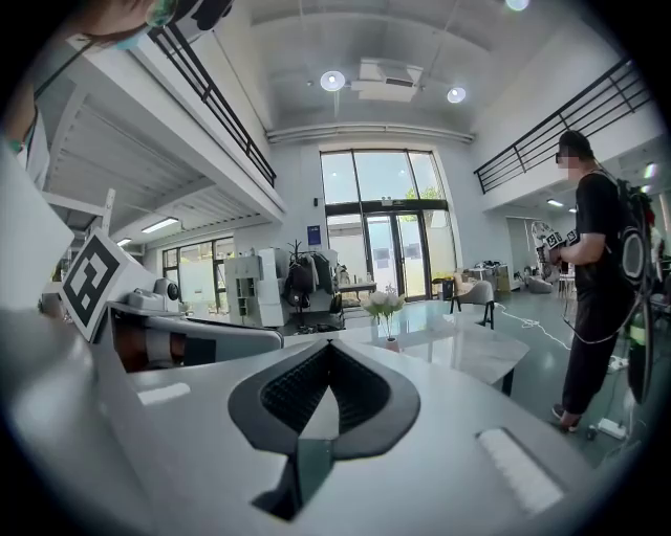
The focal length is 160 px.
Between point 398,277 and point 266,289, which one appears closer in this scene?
point 266,289

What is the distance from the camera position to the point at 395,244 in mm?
3830

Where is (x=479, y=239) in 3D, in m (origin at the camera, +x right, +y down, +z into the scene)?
(3.922, -0.647, 3.349)

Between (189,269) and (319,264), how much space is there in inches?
163.07

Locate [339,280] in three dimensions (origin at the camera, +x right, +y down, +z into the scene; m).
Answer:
(0.109, 0.342, 3.189)

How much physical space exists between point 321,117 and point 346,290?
4.370m

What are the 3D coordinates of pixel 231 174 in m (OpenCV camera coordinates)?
(-1.287, -1.119, 1.632)

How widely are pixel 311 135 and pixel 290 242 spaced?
2.888m

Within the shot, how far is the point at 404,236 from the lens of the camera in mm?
3833

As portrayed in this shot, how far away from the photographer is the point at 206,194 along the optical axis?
2.157m

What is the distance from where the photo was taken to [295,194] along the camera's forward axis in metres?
3.657

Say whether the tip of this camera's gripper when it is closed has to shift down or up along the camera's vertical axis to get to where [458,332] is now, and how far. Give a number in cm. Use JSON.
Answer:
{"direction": "down", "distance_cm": 29.2}

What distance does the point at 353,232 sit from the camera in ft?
12.722

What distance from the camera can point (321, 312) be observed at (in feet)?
11.150

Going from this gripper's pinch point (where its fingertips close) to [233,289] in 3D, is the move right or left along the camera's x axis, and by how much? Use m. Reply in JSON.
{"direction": "left", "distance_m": 2.232}

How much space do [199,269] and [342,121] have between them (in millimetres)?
5632

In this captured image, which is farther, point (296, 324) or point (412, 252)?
point (412, 252)

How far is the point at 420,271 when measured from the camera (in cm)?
376.3

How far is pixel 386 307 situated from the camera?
20.84 inches

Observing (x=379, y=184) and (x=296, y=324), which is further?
(x=379, y=184)

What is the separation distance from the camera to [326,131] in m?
3.363

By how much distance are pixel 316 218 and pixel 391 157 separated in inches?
114.29

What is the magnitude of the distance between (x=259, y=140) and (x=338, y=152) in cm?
212.8

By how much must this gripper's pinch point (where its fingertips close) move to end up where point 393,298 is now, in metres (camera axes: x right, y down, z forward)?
(0.217, 0.072, 0.422)

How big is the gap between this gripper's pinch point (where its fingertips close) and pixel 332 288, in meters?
3.170
